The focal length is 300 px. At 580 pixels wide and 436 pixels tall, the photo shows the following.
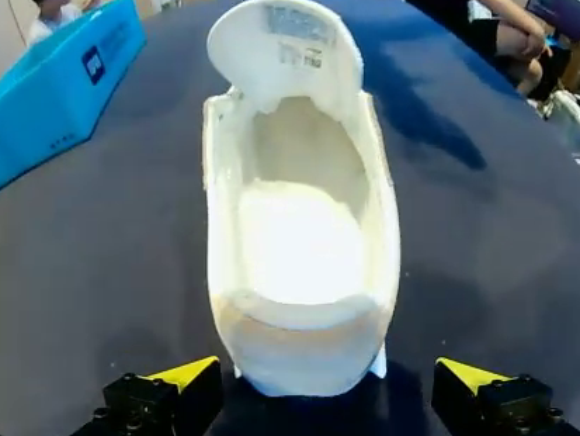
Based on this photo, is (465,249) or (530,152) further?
(530,152)

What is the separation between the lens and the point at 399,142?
0.27 meters

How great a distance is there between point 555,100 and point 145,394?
68.68 inches

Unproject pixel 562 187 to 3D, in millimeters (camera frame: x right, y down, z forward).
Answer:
(304, -46, 230)

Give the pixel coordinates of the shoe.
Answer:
(301, 244)

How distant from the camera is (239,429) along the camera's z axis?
0.15m

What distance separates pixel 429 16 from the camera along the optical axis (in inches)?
20.76

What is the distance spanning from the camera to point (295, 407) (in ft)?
0.51

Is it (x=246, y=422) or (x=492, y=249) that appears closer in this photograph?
(x=246, y=422)

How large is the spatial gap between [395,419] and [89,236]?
11.81 inches

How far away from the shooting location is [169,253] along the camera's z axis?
0.22 m

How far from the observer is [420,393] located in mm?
151

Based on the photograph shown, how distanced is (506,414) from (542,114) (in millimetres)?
2397

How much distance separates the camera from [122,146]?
310 mm

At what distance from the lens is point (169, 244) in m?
0.23

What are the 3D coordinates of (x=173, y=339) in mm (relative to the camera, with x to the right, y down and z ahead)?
(-84, 82, 185)

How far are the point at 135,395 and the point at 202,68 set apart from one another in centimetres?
44.1

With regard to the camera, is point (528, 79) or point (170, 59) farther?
point (528, 79)
